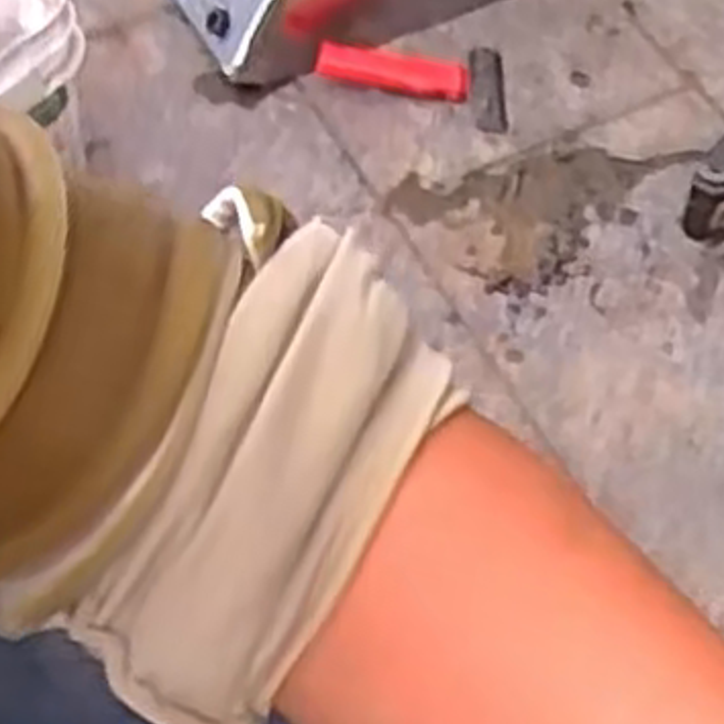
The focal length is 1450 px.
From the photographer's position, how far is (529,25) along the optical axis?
126.9 centimetres

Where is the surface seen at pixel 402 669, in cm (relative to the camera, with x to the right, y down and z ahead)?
(0.9, 6.7, 32.6)

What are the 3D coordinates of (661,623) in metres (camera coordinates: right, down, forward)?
(0.065, 0.056, 0.319)

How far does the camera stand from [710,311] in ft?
3.616

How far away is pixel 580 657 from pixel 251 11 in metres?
0.949

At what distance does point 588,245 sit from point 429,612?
2.697 feet

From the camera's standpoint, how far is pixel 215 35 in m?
1.219

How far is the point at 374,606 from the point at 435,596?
0.56 inches

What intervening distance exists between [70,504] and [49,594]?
0.030 metres

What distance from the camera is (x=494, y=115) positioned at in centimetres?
121.6

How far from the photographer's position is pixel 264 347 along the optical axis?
12.40 inches

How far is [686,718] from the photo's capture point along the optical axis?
312mm

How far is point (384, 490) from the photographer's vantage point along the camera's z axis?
0.326 meters

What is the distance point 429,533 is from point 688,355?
77.3cm

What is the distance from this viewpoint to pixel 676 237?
3.646 feet

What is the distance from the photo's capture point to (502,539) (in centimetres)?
32.3

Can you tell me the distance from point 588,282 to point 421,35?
1.017 ft

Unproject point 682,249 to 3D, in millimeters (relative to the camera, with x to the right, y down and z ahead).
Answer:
(249, -87, 1111)
